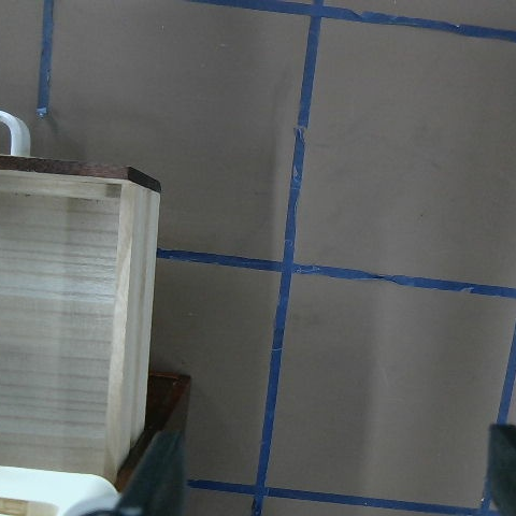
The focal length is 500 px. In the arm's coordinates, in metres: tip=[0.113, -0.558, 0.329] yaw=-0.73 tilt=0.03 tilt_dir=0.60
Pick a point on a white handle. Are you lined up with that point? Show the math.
White handle: pixel (19, 131)
Where the gripper would land: (306, 289)
Offset right in the picture ≈ -0.197 m
Offset up in the picture ≈ 0.133 m
Picture right, in the arm's axes = (cos(yaw), sin(yaw)) = (cos(-0.73), sin(-0.73)) = (0.745, -0.667)
Picture up, in the arm's axes = (-sin(yaw), cos(yaw)) = (0.667, 0.745)
Move = offset right · picture right + offset up · picture up = -0.197 · (0.745, -0.667) + 0.133 · (0.667, 0.745) = (-0.058, 0.230) m
Target = tip + move = (0.113, -0.558) + (-0.058, 0.230) = (0.055, -0.328) m
Distance to move = √((-0.058)² + 0.230²) = 0.237 m
Lined up (within 0.02 m)? 0.237 ≥ 0.02, so no
